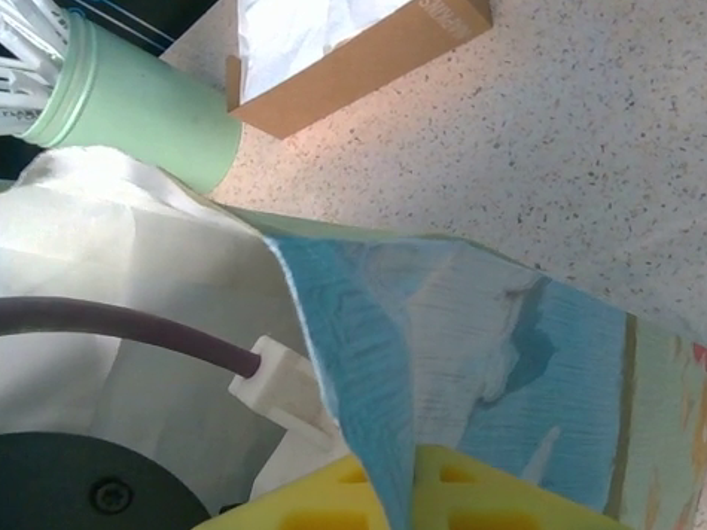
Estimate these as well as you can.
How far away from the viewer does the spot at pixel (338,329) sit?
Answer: 72 millimetres
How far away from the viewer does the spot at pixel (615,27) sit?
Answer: 321 millimetres
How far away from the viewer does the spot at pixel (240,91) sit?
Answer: 478 millimetres
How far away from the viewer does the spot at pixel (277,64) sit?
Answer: 454 millimetres
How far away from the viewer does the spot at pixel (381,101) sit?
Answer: 433 millimetres
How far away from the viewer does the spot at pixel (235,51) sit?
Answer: 580 millimetres
